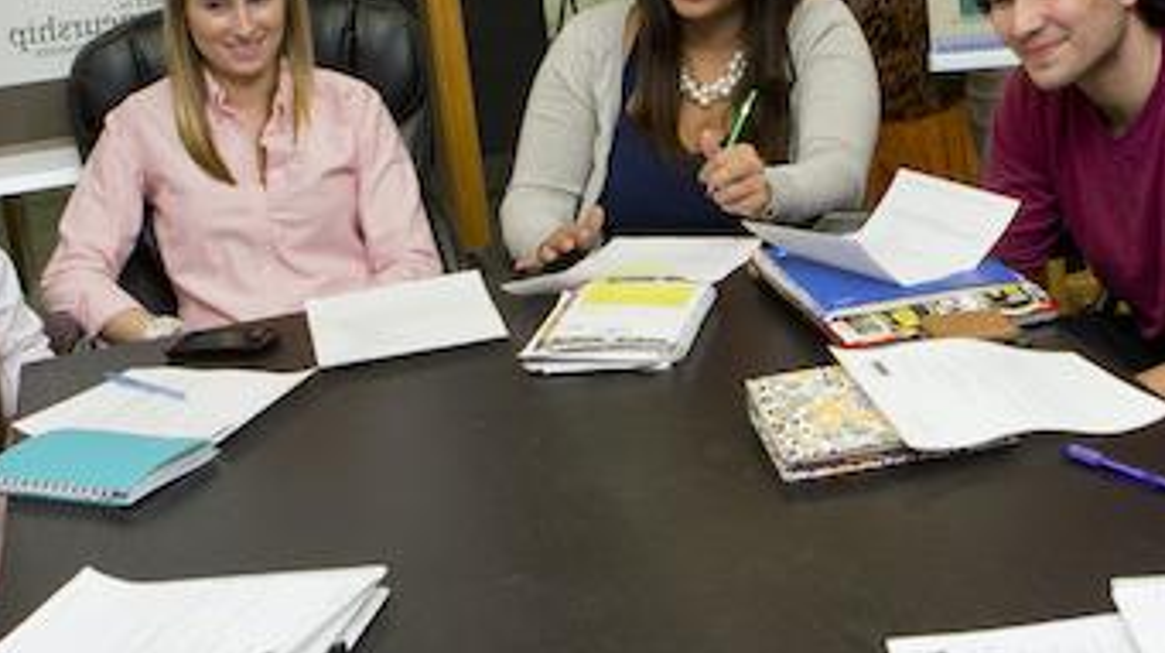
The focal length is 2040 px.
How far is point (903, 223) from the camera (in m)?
2.566
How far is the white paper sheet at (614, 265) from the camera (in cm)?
270.3
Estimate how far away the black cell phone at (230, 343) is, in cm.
251.8
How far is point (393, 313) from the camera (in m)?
2.576
